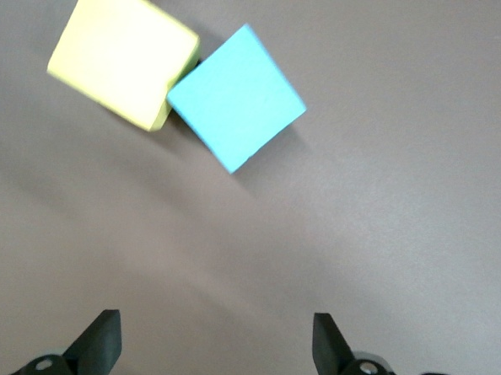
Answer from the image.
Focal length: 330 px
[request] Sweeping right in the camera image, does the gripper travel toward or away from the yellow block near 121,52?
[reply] away from
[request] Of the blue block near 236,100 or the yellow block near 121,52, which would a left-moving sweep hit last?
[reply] the yellow block
